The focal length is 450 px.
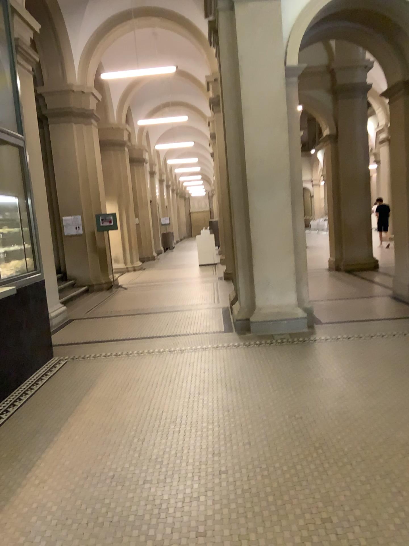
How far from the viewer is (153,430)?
318 cm

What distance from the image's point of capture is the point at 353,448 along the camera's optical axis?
2713 mm

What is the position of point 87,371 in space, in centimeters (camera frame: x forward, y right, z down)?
(457, -119, 101)

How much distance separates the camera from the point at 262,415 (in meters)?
3.27

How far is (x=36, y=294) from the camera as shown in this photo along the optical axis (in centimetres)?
485

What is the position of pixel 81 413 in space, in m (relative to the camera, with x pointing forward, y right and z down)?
(3.56, -0.98, 1.12)

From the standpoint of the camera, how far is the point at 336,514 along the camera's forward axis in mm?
2150

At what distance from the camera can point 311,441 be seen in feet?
9.30

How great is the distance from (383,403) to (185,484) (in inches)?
64.1

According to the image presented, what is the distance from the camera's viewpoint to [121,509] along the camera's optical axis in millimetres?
2318

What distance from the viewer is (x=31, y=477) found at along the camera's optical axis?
269 centimetres

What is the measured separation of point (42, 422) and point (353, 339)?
10.7ft

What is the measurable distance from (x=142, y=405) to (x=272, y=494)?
1.56m

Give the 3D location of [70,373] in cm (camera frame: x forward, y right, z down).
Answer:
(455, -136, 102)

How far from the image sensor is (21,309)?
15.1 ft

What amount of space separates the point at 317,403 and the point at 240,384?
2.49 ft
